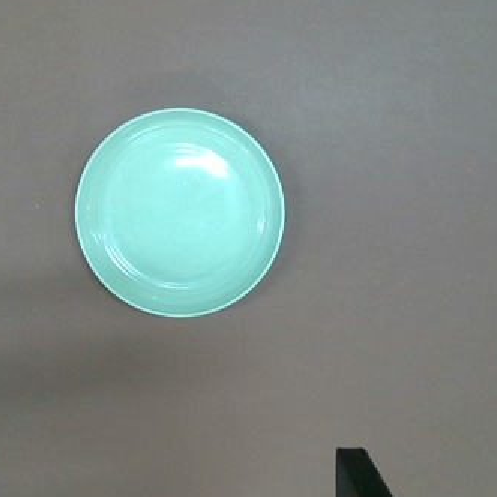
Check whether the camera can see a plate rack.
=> no
Can I get the width of the green plate at [180, 210]? [millimeters]
Answer "none" if you can't see it.
=> 201
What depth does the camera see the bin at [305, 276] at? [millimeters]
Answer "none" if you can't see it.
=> none
